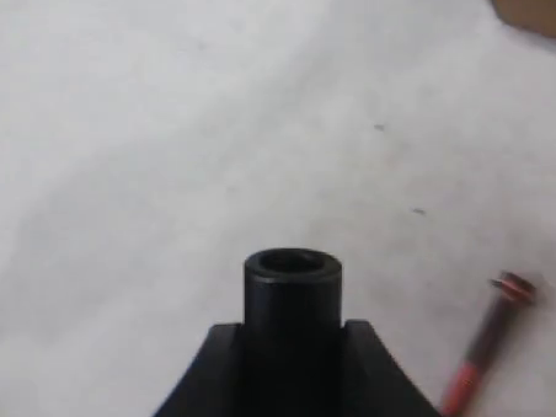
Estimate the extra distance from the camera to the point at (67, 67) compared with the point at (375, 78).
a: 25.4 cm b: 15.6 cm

b

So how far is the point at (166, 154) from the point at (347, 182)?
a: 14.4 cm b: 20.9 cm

a

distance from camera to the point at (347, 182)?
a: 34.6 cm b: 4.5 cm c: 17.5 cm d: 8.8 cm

a

